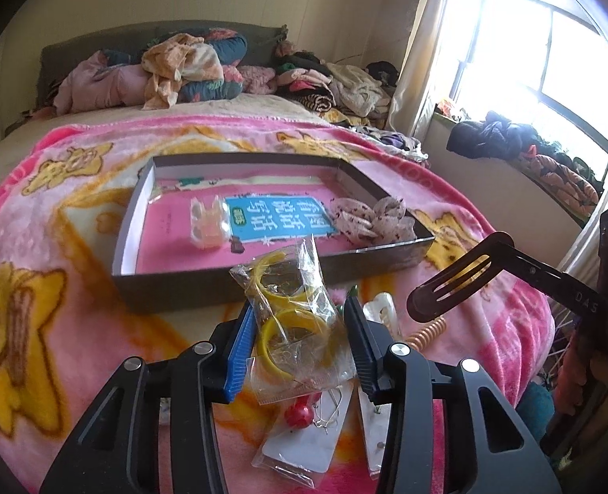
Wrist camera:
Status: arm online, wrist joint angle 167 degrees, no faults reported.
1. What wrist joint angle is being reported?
The wrist joint angle is reported as 167 degrees.
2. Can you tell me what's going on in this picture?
A black gripper is near a clear bag of yellow rings on a bed with a pink patterned blanket, with a shallow box behind it, a slotted tool at the right and piles of clothes in the background.
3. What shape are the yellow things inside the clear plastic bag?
Round, like rings
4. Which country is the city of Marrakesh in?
Morocco
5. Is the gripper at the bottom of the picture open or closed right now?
The gripper is open, with a gap between its two jaws.
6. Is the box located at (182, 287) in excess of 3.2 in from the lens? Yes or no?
Yes
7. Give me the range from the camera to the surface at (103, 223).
The surface at (103, 223) has a depth from the camera of 8.0 in.
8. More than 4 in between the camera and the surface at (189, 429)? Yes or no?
No
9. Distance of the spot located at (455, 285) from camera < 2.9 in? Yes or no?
No
